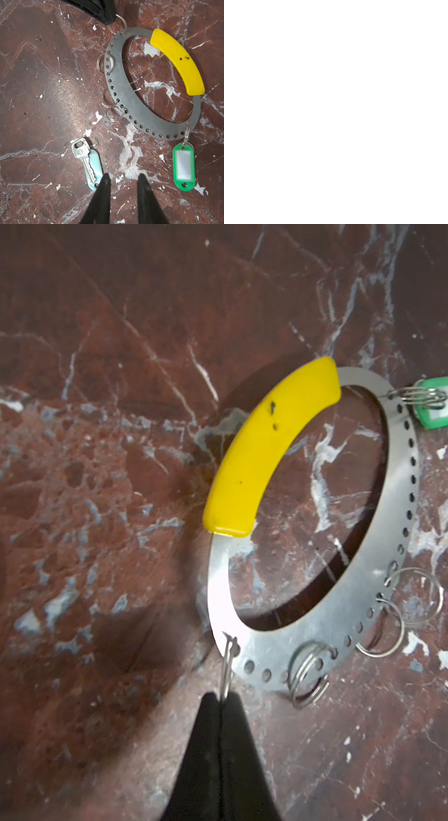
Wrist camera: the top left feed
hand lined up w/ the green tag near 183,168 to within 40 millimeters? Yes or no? No
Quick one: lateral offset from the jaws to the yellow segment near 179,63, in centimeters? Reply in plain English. Measured left/right from the fingertips, the yellow segment near 179,63 sits 6.5 centimeters to the right.
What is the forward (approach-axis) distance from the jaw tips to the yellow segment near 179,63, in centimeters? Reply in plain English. The along-axis distance from the fingertips to the yellow segment near 179,63 works out to 9.3 centimeters.
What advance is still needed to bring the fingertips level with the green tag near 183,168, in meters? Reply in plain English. The forward distance from the fingertips along the gripper's pointing direction to the green tag near 183,168 is 0.044 meters.
